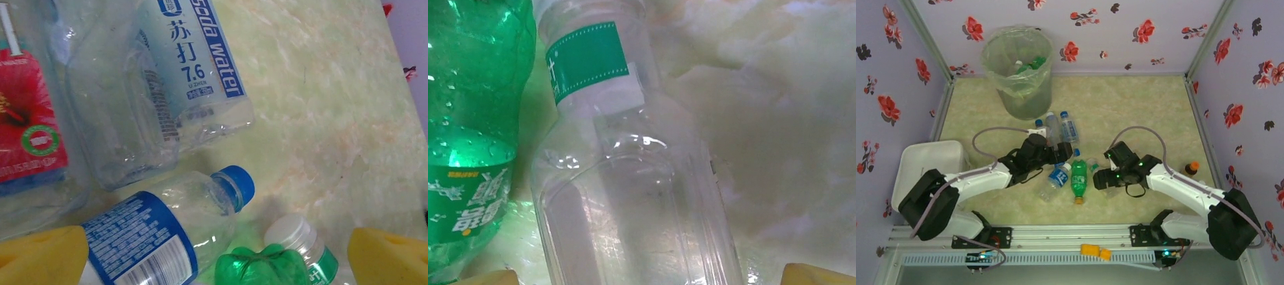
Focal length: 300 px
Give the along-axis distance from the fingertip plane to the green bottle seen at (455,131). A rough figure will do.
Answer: Approximately 32 mm
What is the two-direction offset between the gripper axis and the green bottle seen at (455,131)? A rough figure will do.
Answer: Left 69 mm, then up 37 mm
